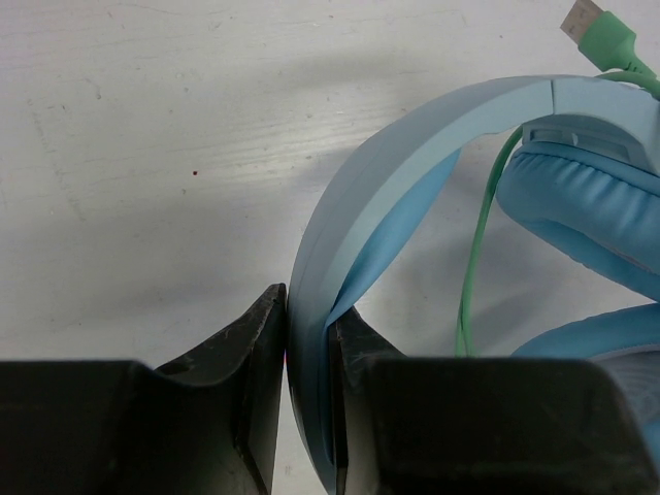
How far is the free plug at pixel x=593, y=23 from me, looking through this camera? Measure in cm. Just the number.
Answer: 14.7
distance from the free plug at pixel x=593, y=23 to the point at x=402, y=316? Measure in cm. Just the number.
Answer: 17.1
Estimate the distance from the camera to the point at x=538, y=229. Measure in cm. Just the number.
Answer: 15.9
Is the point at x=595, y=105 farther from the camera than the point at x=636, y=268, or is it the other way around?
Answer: point at x=636, y=268
